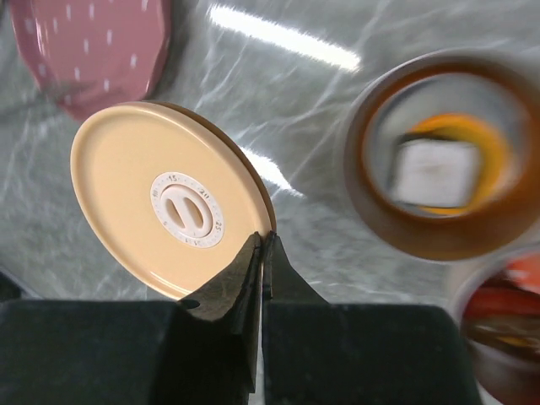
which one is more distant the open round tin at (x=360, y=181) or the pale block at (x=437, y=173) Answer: The open round tin
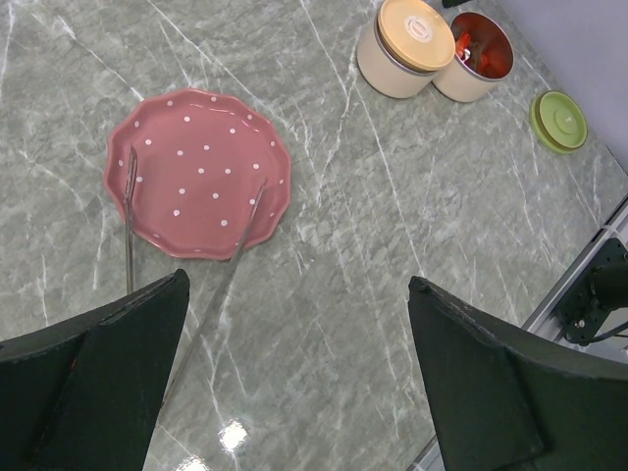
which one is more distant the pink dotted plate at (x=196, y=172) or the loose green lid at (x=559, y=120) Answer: The loose green lid
